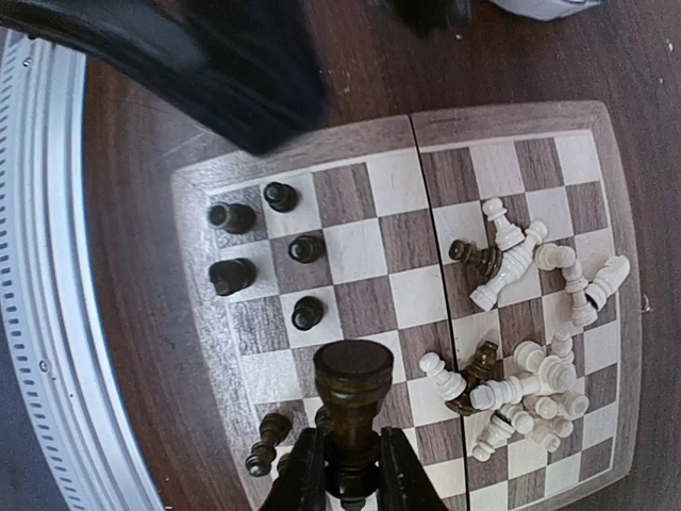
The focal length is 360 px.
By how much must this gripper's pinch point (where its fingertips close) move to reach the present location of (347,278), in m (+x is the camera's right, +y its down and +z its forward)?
(-0.001, -0.041, 0.099)

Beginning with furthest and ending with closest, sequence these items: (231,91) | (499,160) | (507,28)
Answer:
(507,28), (499,160), (231,91)

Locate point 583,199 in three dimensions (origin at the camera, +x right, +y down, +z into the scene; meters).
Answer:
(0.147, -0.033, 0.188)

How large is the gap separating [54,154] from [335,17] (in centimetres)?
24.2

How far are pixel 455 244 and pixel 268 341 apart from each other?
0.373 feet

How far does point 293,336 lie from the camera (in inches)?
7.59

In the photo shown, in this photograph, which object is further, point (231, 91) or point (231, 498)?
point (231, 498)

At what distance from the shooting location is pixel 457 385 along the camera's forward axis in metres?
0.176

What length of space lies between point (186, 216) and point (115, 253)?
0.078m

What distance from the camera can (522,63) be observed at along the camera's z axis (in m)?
0.212

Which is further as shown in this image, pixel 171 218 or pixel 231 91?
pixel 171 218

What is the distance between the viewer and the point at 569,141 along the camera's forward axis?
18.8 centimetres

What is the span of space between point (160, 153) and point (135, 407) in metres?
0.184

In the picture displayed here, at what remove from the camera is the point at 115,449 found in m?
0.222

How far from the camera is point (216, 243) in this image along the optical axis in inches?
7.60

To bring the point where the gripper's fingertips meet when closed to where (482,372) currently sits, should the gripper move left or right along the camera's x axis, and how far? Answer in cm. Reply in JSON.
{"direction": "right", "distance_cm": 7.1}

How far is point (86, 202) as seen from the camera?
0.218 meters

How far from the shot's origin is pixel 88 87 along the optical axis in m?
0.217

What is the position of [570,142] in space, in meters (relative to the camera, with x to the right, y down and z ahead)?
(0.140, -0.069, 0.188)

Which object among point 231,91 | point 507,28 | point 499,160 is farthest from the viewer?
point 507,28

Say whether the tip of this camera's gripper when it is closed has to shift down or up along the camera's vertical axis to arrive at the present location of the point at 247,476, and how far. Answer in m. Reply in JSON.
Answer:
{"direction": "down", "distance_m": 0.089}

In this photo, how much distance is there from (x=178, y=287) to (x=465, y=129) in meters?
0.202

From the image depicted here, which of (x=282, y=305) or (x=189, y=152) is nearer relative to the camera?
(x=282, y=305)

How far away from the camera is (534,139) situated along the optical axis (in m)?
0.188

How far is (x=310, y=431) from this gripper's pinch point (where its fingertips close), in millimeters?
14

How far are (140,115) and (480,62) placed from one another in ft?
0.789

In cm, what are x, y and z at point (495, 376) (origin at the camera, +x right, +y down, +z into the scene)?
(8.6, 7.2, 18.9)
